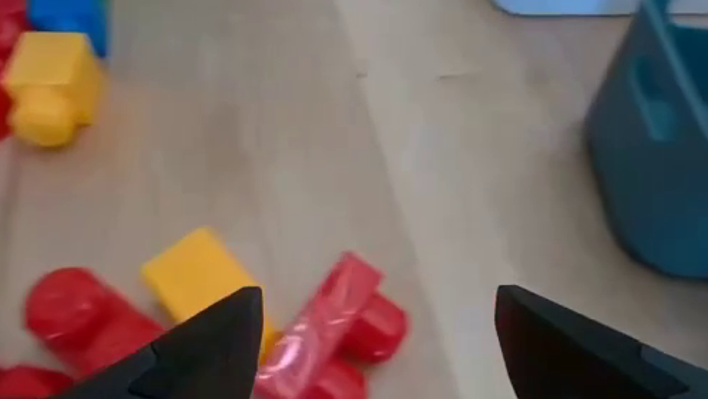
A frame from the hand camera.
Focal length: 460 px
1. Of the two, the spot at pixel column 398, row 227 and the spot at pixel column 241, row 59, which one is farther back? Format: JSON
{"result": "spot at pixel column 241, row 59"}
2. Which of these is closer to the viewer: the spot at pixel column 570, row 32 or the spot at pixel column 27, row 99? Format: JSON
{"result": "spot at pixel column 27, row 99"}
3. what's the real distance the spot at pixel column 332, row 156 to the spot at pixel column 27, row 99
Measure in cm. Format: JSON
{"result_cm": 15.1}
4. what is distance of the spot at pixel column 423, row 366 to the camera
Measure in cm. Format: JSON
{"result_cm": 19.4}
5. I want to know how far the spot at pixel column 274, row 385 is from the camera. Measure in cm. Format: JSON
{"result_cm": 15.3}
